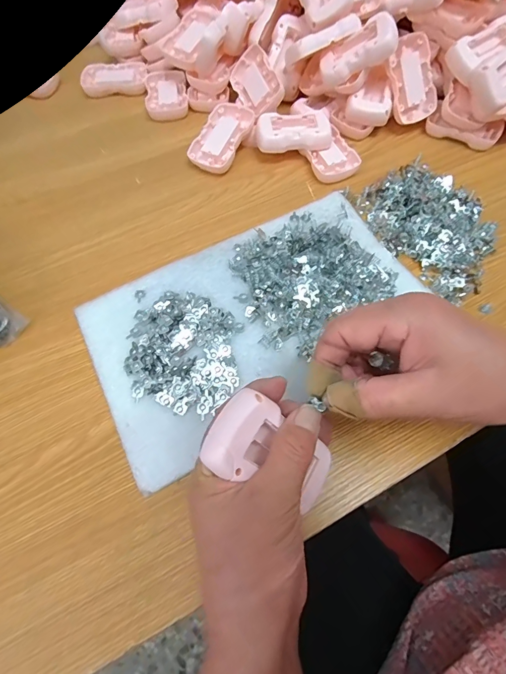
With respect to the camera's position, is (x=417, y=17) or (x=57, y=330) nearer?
(x=57, y=330)

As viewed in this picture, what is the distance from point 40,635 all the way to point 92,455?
0.117 metres

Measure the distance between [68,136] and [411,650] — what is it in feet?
2.184

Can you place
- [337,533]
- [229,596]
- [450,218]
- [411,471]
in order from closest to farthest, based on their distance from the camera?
[229,596] → [411,471] → [450,218] → [337,533]

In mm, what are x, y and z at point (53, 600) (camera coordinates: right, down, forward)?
(-139, 184, 249)

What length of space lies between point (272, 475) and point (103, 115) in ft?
1.732

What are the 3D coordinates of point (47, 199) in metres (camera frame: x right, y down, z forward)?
(-0.240, -0.161, 0.417)

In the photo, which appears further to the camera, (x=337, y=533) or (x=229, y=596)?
(x=337, y=533)

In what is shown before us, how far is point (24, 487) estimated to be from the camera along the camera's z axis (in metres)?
0.281

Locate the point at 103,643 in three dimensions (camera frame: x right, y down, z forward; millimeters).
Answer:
(-100, 205, 239)

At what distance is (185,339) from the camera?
1.043 ft

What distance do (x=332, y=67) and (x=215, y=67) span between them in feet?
0.515

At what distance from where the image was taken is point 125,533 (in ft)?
0.865

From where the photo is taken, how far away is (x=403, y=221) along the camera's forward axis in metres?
0.384

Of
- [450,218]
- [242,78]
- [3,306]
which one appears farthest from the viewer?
[242,78]

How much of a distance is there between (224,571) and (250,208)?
1.150 ft

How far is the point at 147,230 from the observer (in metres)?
0.393

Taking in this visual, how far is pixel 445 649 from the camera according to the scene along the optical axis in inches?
11.02

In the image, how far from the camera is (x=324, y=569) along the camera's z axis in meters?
0.391

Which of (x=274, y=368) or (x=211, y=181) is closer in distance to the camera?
(x=274, y=368)

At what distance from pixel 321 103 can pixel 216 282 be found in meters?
0.329

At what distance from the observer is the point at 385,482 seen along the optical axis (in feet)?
0.913

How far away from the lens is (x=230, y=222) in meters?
0.395
